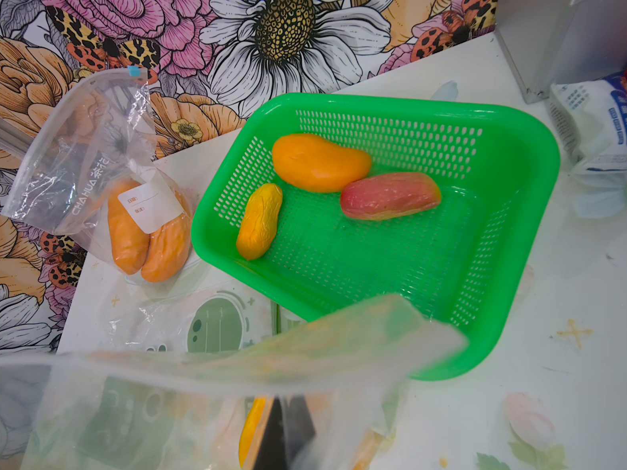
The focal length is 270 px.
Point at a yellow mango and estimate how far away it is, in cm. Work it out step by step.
Position in the image: (256, 236)
Opposite edges: (243, 217), (276, 226)
Apparent size = sqrt((276 - 243)^2 + (226 - 217)^2) = 34 px
Actual size ≈ 5.3 cm
Distance from the camera = focal length * actual size / apparent size = 270 * 5.3 / 34 = 42.1 cm
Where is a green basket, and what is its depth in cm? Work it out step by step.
Position in the image: (447, 256)
Opposite edges: (245, 125), (521, 272)
Apparent size = sqrt((521 - 245)^2 + (272 - 125)^2) = 313 px
Actual size ≈ 38.1 cm
Distance from the camera = focal length * actual size / apparent size = 270 * 38.1 / 313 = 32.9 cm
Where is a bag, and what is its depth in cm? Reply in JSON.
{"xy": [89, 191], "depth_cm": 34.6}
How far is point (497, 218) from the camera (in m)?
0.288
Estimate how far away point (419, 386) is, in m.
0.296
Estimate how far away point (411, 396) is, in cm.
29.5
